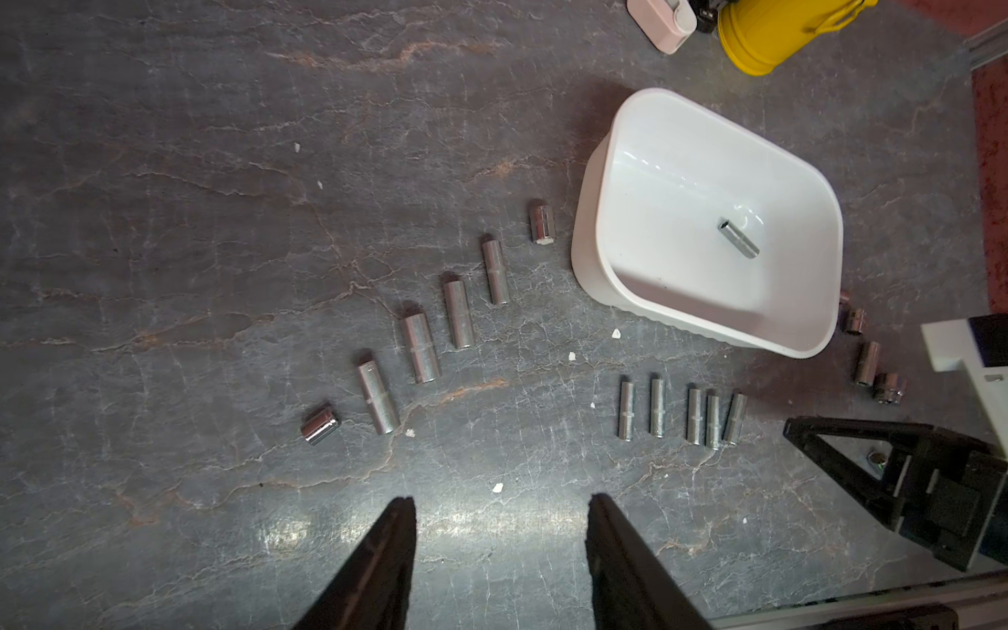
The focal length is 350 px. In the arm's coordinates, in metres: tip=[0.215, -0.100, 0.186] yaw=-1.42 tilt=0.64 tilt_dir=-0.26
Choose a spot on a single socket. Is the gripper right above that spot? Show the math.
Single socket: pixel (738, 239)
Spot straight below the gripper: (431, 410)
Error right in the picture ~ 0.302 m
Error up in the picture ~ 0.147 m
Picture right, in the arm's axes = (cos(yaw), sin(yaw)) = (cos(-1.42), sin(-1.42)) = (0.150, -0.989)
Picture up, in the arm's axes = (-sin(yaw), cos(yaw)) = (0.989, 0.150)
Move = error right * picture right + error up * picture up = 0.302 * (0.150, -0.989) + 0.147 * (0.989, 0.150) = (0.191, -0.277) m
New position = tip + move = (0.215, -0.100) + (0.191, -0.277) = (0.406, -0.377) m
Distance to move = sqrt(0.191**2 + (-0.277)**2) = 0.336 m
Lined up (within 0.02 m)? 0.336 >= 0.02, so no
